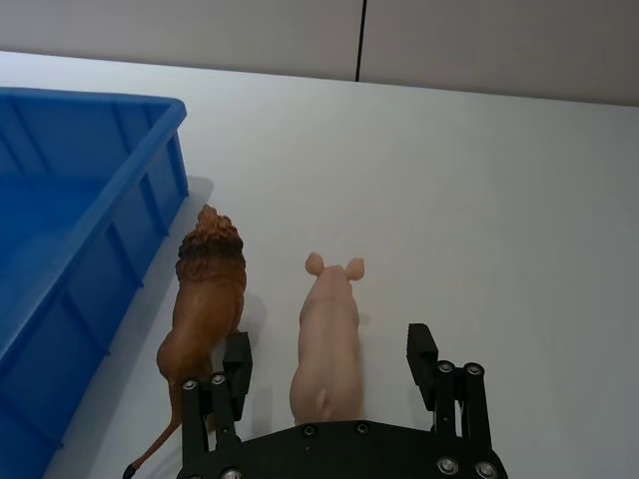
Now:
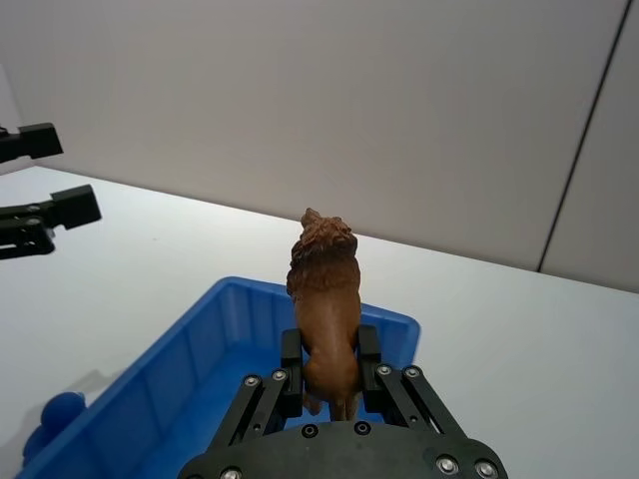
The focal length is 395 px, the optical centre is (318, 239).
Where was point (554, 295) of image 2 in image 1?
[366, 100]
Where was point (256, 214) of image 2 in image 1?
[45, 58]
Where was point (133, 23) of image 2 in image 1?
out of view
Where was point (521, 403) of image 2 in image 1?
[315, 184]
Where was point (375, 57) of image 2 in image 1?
out of view
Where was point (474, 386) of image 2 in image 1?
[272, 178]
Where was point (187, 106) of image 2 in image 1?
out of view
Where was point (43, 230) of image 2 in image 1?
out of view
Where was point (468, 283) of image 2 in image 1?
[284, 98]
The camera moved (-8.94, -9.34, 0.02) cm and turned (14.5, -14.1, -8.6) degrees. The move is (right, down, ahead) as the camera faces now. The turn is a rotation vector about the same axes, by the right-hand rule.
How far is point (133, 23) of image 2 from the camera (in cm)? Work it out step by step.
Match in image 1: out of view, so can't triangulate
Depth ≈ 56.7 cm
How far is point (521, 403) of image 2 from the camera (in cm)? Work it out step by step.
Match in image 1: (315, 184)
Lens distortion: small
Corrected for the turn = (315, 184) rotated by (-14.5, 14.1, 8.6) degrees = (415, 292)
Disparity in y = 292 − 403 = -111 px
Pixels from centre = 292 − 239 = 53 px
Depth = (focal length × move down − pixels from centre × move ahead) ÷ disparity = (395 × (-9.34) − 53 × 0.02) ÷ (-111) = (-3689.3 − 1.06) ÷ (-111) = -3690.36 ÷ (-111) = 33.2 cm
